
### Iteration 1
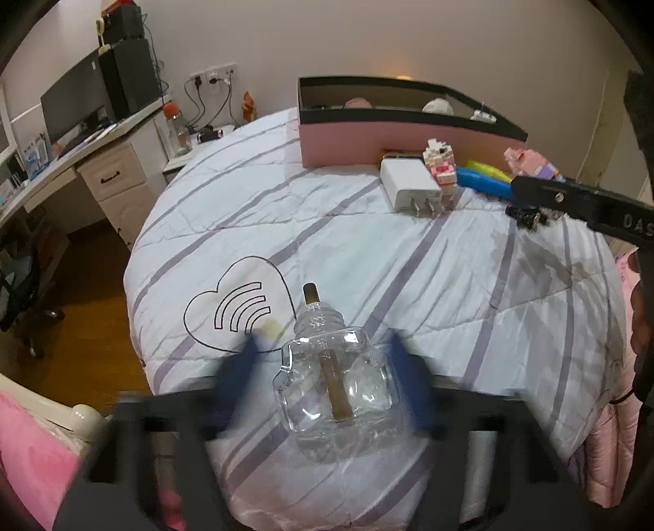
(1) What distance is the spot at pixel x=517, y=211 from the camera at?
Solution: 175 mm.
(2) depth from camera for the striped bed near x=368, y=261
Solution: 151 mm.
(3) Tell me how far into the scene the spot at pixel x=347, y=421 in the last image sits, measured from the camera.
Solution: 85 mm.
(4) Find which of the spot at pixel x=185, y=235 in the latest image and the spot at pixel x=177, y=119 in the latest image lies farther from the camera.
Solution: The spot at pixel x=177, y=119 in the latest image.

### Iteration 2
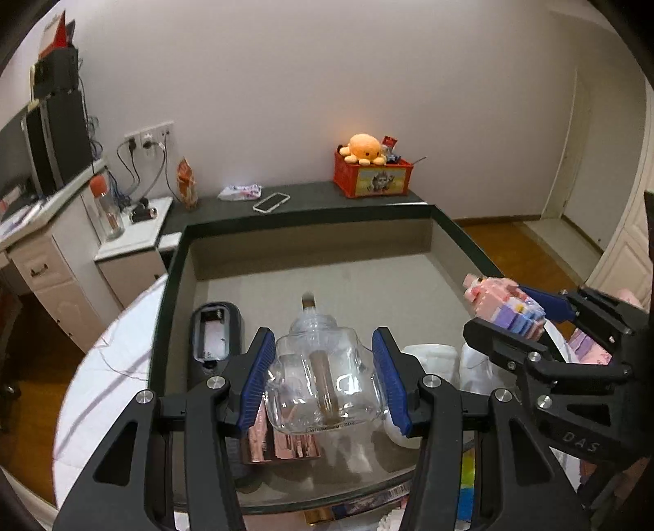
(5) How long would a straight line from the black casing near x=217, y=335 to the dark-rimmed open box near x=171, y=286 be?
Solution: 52 mm.
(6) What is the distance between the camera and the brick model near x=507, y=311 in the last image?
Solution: 102 mm.
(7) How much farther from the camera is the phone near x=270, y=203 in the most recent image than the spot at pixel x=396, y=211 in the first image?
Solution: 825 mm.

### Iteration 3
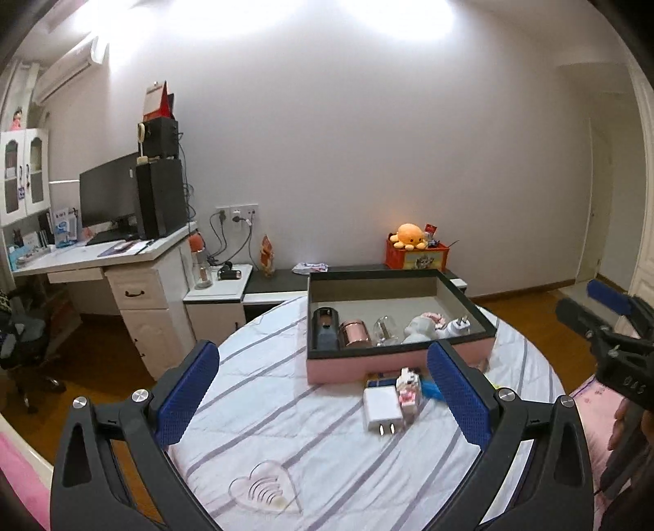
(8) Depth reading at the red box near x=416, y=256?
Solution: 1294 mm.
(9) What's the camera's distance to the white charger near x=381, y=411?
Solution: 243 mm.
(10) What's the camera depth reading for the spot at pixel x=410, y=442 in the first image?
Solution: 85 mm.

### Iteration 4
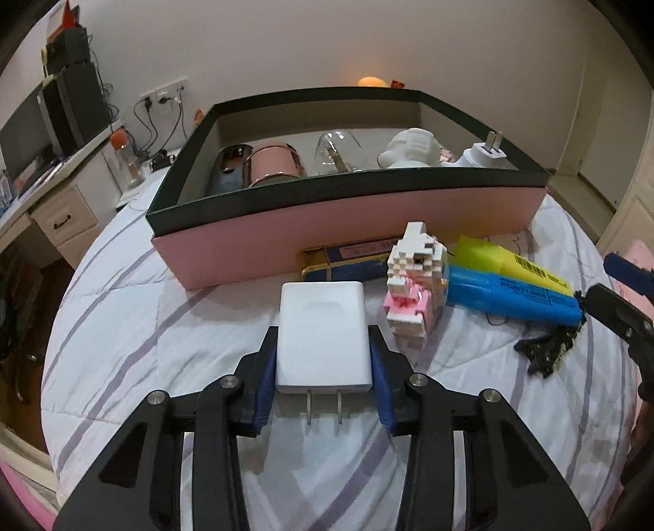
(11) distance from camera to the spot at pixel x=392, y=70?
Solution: 967 mm.
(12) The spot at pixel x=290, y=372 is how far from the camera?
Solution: 94 mm.
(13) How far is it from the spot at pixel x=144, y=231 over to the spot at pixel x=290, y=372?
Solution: 182 mm.
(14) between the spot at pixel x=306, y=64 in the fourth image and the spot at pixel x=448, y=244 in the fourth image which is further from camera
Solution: The spot at pixel x=306, y=64 in the fourth image.
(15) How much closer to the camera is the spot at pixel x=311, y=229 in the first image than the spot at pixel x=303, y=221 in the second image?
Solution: 76 mm.
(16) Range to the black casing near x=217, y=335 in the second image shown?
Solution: 179 mm.
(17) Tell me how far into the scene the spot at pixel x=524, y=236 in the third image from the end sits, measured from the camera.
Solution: 1822 mm.
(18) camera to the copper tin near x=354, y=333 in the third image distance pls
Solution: 338 mm.
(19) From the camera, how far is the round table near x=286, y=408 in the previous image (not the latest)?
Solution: 269 mm.
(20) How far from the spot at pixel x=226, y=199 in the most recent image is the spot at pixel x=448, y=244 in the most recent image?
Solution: 140 mm.
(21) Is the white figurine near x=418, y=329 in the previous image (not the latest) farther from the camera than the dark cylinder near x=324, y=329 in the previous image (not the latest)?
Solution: No.
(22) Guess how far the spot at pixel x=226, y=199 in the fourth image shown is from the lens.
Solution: 106 mm.
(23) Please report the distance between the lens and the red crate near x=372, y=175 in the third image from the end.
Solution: 1032 mm.
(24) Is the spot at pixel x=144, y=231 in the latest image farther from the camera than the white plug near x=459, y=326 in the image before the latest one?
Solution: No.
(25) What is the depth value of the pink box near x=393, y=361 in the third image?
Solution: 301 mm.
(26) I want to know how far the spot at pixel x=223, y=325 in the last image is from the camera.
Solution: 125 mm.
